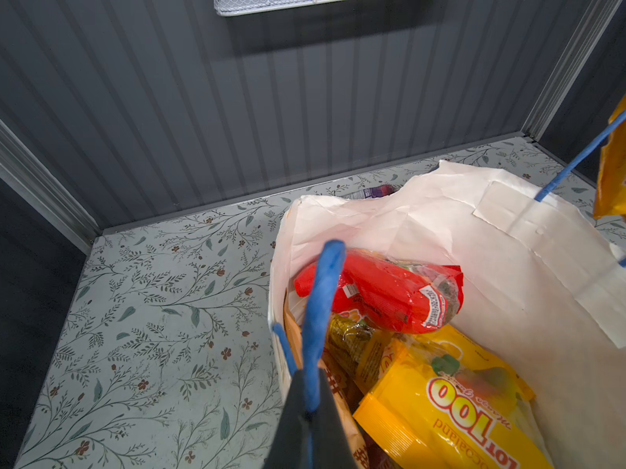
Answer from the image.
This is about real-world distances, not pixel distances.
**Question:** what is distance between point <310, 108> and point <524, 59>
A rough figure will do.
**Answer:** 20 inches

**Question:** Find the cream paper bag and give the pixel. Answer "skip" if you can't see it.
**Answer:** <501, 252>

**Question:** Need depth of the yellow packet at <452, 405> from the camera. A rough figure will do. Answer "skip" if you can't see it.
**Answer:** 8 inches

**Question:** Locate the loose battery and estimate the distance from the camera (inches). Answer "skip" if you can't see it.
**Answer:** skip

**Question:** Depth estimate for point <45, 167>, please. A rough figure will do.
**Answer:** 20 inches

